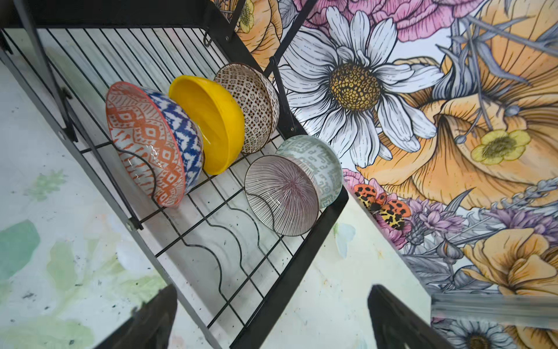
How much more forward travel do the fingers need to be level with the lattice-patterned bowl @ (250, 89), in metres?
0.223 m ahead.
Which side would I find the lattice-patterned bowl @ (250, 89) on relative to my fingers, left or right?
Easy: left.
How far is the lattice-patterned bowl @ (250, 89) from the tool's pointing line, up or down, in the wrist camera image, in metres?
About 0.077 m up.
